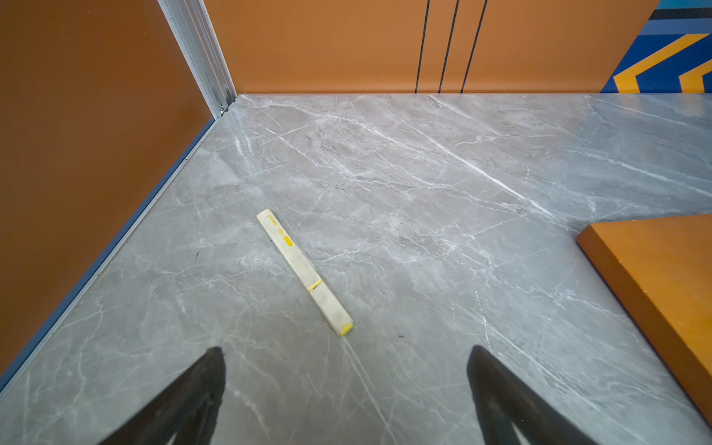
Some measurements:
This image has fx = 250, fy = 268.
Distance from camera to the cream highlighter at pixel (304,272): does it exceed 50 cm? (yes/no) no
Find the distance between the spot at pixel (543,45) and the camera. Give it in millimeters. 351 mm
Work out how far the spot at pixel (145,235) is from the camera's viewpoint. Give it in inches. 9.5 in
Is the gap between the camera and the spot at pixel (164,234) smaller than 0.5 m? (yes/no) yes
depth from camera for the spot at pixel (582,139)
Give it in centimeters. 28.8 cm
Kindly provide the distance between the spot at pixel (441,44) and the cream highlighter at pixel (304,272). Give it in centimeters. 36.8 cm
